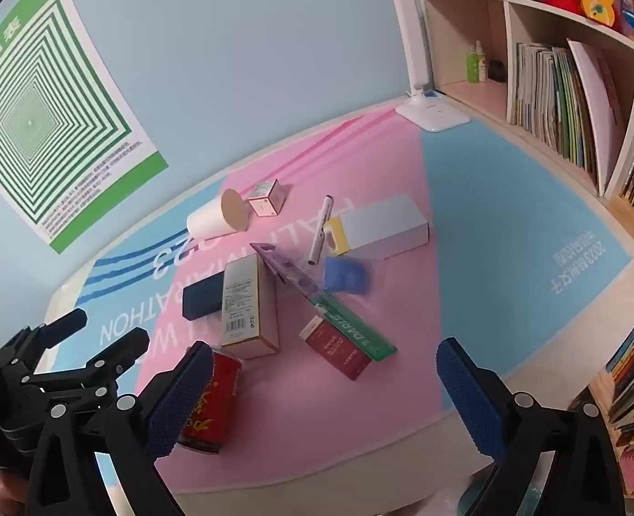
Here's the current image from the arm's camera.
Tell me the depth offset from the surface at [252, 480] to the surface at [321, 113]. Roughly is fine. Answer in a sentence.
It's 15 in deeper.

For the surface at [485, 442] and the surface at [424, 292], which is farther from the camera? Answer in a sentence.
The farther one is the surface at [424, 292].

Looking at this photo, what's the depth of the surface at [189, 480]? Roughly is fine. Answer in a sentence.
The depth is 9 in.

